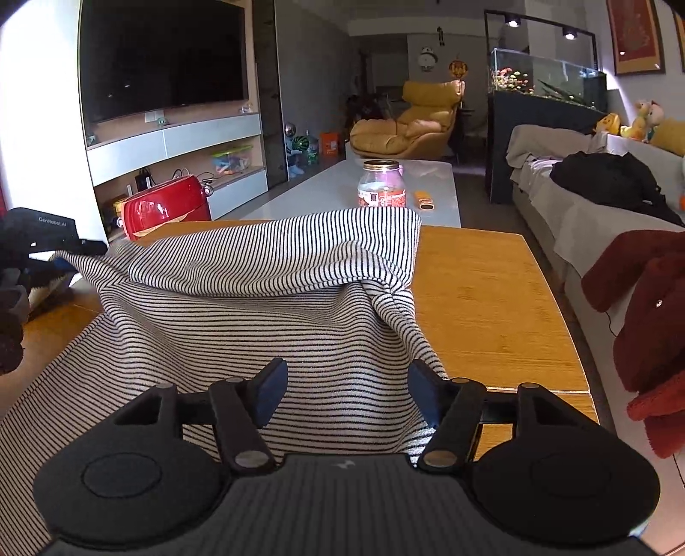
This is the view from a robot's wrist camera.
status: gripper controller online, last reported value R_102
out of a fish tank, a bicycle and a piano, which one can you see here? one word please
aquarium

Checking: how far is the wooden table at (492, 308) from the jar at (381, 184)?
Roughly 54.9 cm.

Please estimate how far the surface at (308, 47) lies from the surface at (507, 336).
461.7 cm

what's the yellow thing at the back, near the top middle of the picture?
it's a yellow padded armchair.

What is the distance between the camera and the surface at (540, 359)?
Somewhere near 19.4 cm.

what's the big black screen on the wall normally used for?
watching shows and movies

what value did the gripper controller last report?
the gripper controller last reported R_102.

